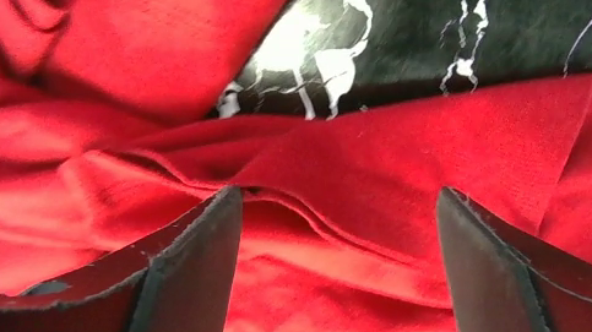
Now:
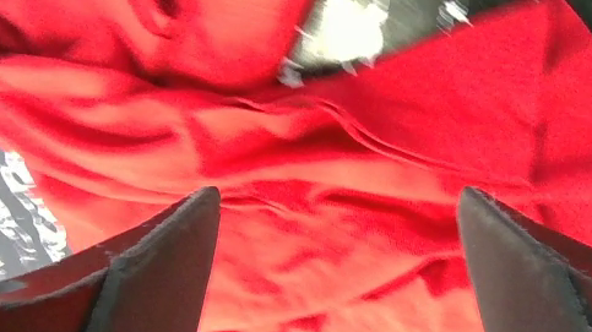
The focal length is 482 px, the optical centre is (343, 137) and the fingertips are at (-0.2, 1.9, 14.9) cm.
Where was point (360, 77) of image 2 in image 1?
[322, 129]
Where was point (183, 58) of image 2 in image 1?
[73, 58]
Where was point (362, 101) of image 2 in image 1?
[319, 163]
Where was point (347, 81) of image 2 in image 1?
[304, 131]
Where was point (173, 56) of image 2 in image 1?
[58, 54]
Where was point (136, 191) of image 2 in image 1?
[0, 227]
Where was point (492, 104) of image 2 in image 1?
[487, 192]
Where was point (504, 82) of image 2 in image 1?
[508, 167]
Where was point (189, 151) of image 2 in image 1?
[78, 199]
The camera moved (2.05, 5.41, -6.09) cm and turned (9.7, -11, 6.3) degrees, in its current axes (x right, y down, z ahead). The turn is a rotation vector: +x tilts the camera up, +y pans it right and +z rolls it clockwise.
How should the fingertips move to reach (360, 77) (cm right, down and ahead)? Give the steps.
Match in image 1: (322, 129)
Lens distortion: small
Corrected for the turn = (322, 129) rotated by (-9.7, 11, -6.3) degrees = (419, 209)
Disparity in y = 209 - 77 = 132 px
Pixels from centre = 209 - 137 = 72 px
Depth = (focal length * move down - pixels from centre * move ahead) / disparity = (482 * 5.41 - 72 * (-6.09)) / 132 = (2607.62 - (-438.48)) / 132 = 3046.1 / 132 = 23.1 cm
Right of the camera = (x - centre x) * depth / focal length = (360 - 343) * 23.1 / 482 = 0.8 cm
Down from the camera = (y - centre y) * depth / focal length = (77 - 137) * 23.1 / 482 = -2.9 cm
Offset = (right, down, depth) - fingertips = (0.8, -2.9, 23.1) - (-0.2, 1.9, 14.9) = (1.0, -4.8, 8.2) cm
Between the fingers? no
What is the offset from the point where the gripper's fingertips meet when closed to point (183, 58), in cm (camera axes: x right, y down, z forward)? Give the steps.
Match in image 1: (73, 58)
Lens distortion: small
Corrected for the turn = (73, 58) rotated by (-9.7, 11, -6.3) degrees = (184, 166)
Disparity in y = 166 - 58 = 108 px
Pixels from centre = 166 - 137 = 29 px
Depth = (focal length * move down - pixels from centre * move ahead) / disparity = (482 * 5.41 - 29 * (-6.09)) / 108 = (2607.62 - (-176.61)) / 108 = 2784.23 / 108 = 25.8 cm
Right of the camera = (x - centre x) * depth / focal length = (183 - 343) * 25.8 / 482 = -8.6 cm
Down from the camera = (y - centre y) * depth / focal length = (58 - 137) * 25.8 / 482 = -4.2 cm
Offset = (right, down, depth) - fingertips = (-8.6, -4.2, 25.8) - (-0.2, 1.9, 14.9) = (-8.4, -6.1, 10.9) cm
Between the fingers? no
